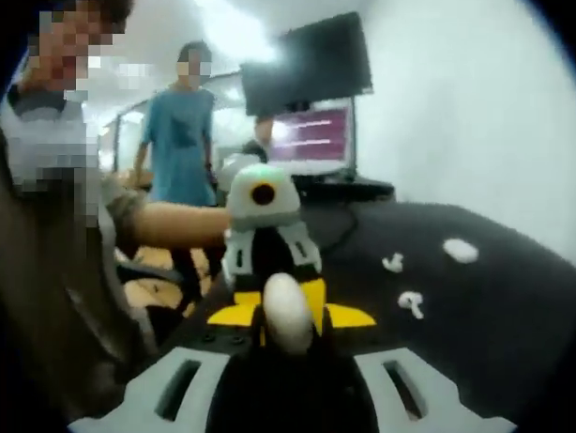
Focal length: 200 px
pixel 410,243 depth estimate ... 11.5 inches
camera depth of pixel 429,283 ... 7.0 inches
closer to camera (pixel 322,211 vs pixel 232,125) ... Pixel 322,211
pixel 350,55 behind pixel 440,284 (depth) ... 12.6 inches
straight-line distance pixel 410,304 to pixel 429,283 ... 2.4 inches
